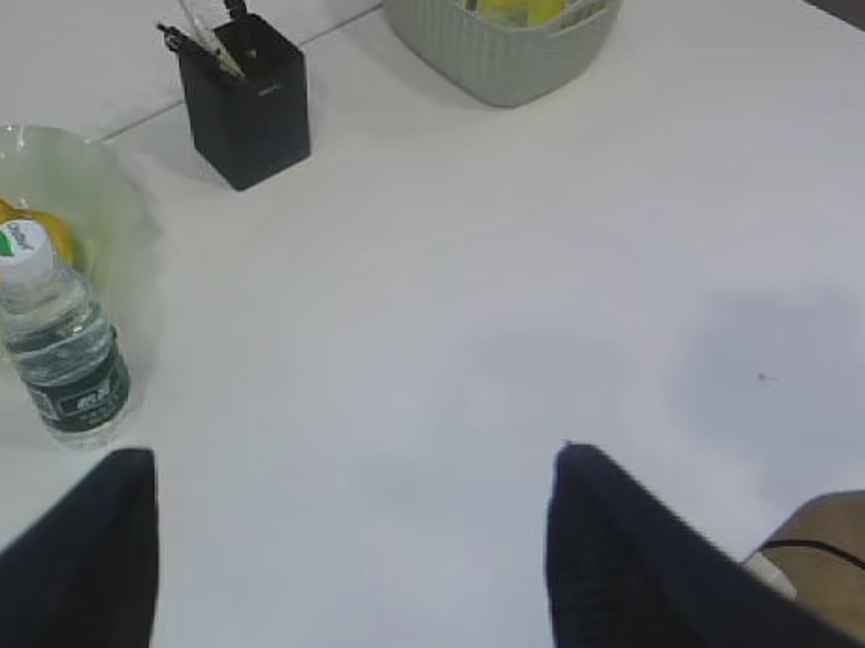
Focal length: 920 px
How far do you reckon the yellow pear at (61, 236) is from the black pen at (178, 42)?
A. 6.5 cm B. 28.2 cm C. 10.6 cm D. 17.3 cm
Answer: D. 17.3 cm
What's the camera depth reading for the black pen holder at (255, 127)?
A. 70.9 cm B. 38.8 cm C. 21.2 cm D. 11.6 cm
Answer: A. 70.9 cm
